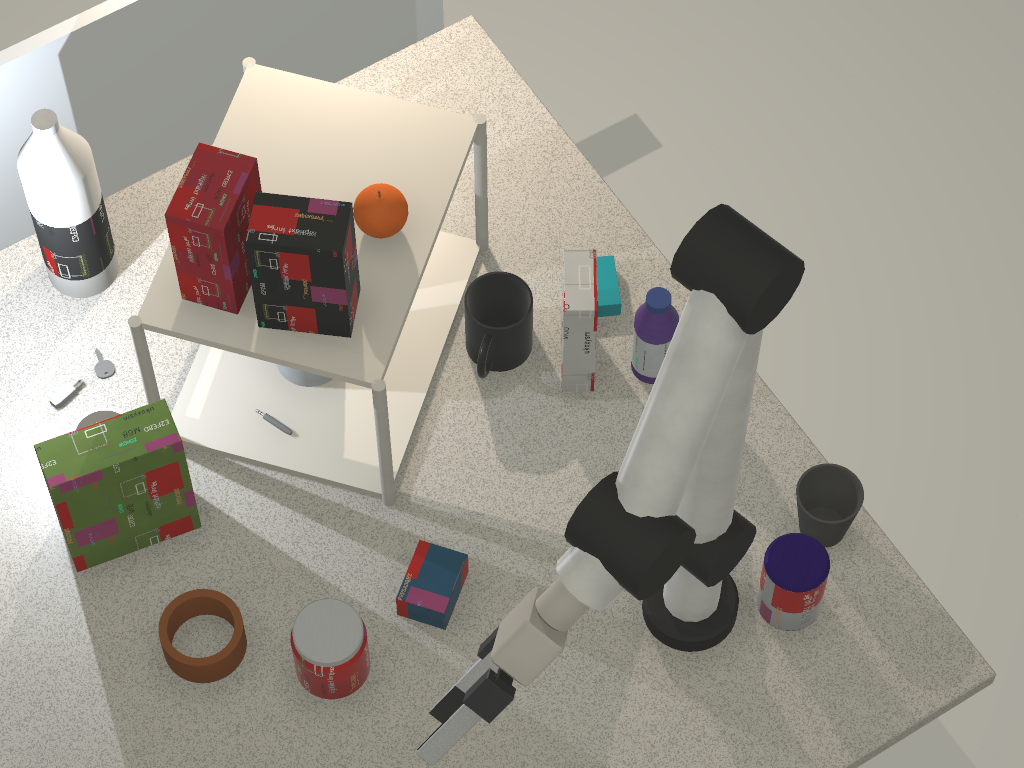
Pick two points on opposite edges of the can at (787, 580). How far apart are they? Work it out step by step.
Actual size ≈ 7.1 cm
Endpoints: (761, 575), (824, 588)
Apparent size = √((824 − 761)² + (588 − 575)²) = 64 px
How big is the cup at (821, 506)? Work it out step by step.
Actual size ≈ 8.8 cm
Endpoints: (806, 533), (845, 468)
Apparent size = √((845 − 806)² + (533 − 468)²) = 76 px
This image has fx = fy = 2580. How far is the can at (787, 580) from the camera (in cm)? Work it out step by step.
Distance = focal length × actual size / apparent size = 2580 × 7.1 / 64 = 286.2 cm
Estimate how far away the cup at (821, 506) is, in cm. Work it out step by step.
Distance = focal length × actual size / apparent size = 2580 × 8.8 / 76 = 298.7 cm
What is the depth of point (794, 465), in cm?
306.0
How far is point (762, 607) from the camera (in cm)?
293.8
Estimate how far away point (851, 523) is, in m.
2.968
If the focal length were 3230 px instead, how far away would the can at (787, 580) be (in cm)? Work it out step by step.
Distance = focal length × actual size / apparent size = 3230 × 7.1 / 64 = 358.3 cm
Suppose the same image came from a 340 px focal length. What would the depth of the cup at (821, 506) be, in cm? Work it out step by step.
Distance = focal length × actual size / apparent size = 340 × 8.8 / 76 = 39.4 cm
